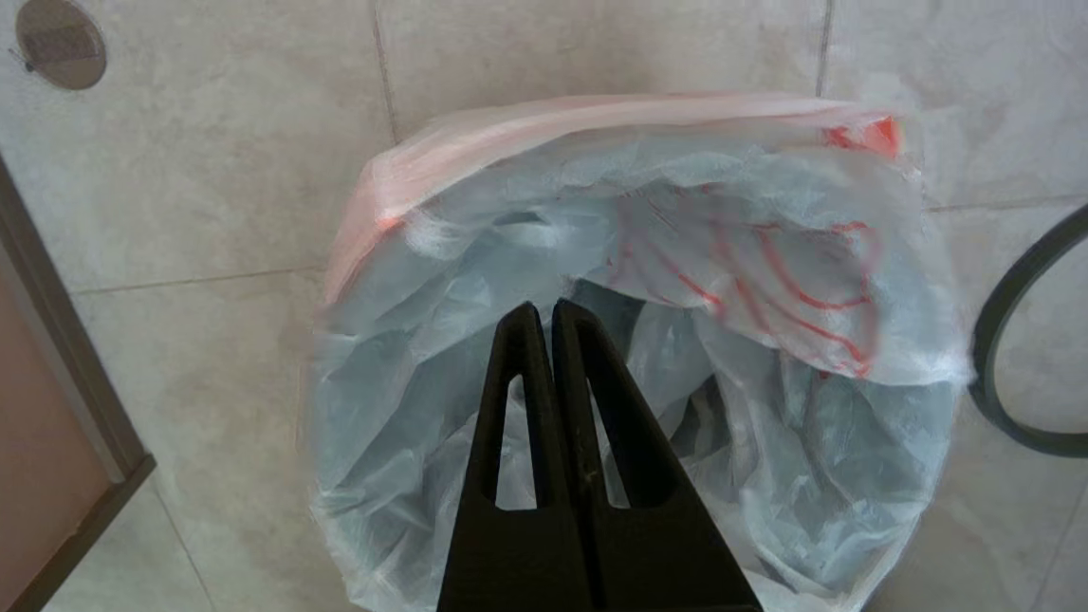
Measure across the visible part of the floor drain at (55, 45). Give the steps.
True size ≈ 6.3 cm
Edge pixels: (18, 45), (105, 45)
Size in the image = 105 - 18 = 87 px
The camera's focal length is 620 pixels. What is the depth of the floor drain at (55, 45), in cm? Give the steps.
Distance from the camera = focal length × true size / size in the image = 620 × 6.3 / 87 = 44.9 cm
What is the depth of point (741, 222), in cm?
22.9
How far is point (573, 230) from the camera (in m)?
0.303
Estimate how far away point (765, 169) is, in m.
0.193
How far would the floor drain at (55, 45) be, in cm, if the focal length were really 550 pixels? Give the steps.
Distance from the camera = focal length × true size / size in the image = 550 × 6.3 / 87 = 39.8 cm
